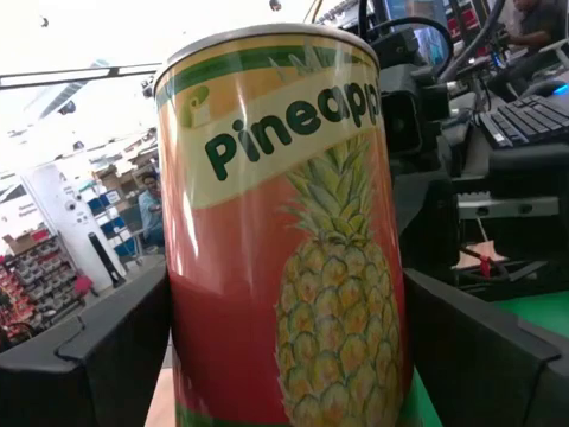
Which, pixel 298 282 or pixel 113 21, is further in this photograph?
pixel 113 21

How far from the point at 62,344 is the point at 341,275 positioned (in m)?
0.054

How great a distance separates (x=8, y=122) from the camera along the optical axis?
442.3 centimetres

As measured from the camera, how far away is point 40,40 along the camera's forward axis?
11.358ft

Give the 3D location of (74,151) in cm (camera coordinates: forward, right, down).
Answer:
(500.5, -287.7, -85.1)

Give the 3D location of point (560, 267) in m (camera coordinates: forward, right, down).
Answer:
(0.501, 0.339, 0.067)

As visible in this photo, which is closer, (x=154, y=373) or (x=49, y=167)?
(x=154, y=373)

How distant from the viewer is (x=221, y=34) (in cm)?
8.6

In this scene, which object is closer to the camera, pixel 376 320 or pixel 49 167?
pixel 376 320

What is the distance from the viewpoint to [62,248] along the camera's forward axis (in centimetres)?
517.5

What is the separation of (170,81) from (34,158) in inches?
222.08

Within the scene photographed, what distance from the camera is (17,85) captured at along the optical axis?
283.4 cm

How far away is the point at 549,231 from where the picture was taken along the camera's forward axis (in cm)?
22.0

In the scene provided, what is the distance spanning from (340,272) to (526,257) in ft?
0.645

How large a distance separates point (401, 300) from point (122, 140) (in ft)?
19.237

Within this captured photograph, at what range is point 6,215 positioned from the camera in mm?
4546

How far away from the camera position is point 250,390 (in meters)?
0.079

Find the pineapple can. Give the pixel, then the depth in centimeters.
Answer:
(282, 225), 8.1 centimeters
